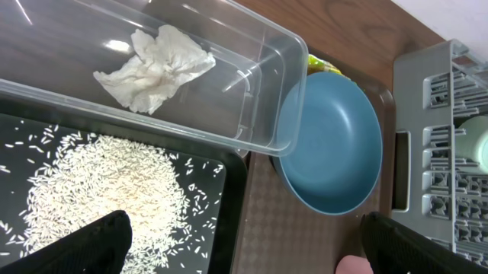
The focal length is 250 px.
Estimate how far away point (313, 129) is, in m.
0.39
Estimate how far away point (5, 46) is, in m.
0.23
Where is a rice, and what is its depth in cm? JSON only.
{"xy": [109, 175], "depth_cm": 25.8}
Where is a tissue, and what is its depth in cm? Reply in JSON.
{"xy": [170, 61], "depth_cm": 27.1}
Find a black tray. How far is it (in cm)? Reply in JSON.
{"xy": [75, 120], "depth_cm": 24.7}
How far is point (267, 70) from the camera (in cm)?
32.2
